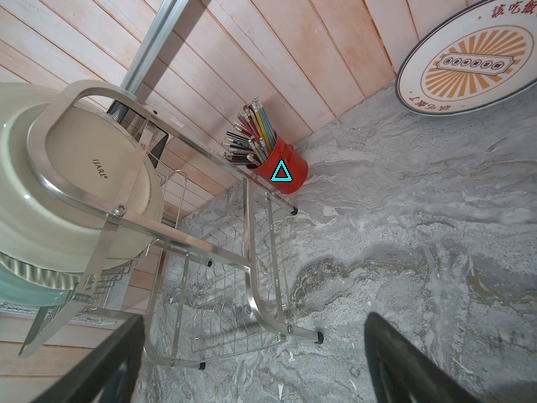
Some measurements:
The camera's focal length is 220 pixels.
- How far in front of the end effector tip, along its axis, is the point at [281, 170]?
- About 38.7 centimeters.
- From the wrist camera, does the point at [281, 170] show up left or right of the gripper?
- Right.
